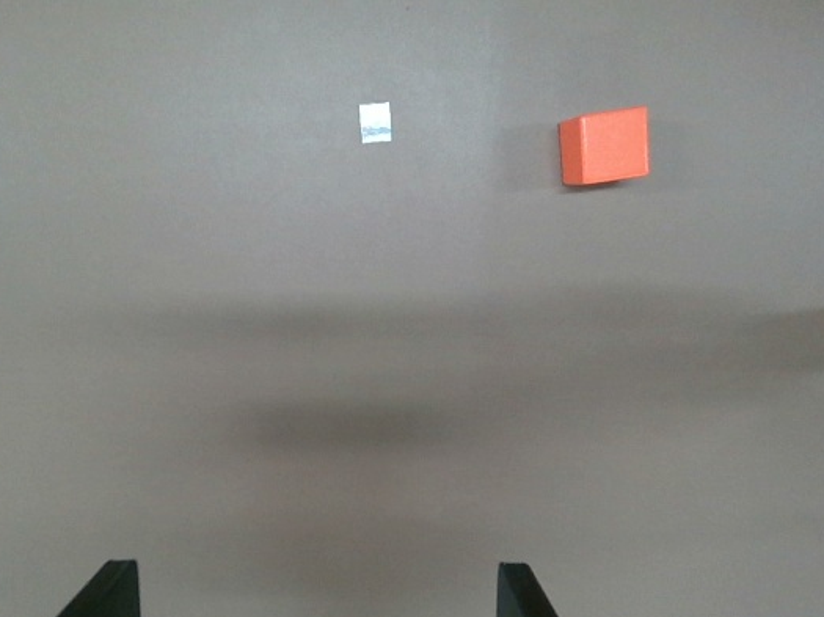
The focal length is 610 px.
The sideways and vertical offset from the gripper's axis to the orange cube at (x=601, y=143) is 19 centimetres to the right and 19 centimetres up.
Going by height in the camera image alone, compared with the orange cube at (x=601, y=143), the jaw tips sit lower.
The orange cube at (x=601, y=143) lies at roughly 45 centimetres from the camera.
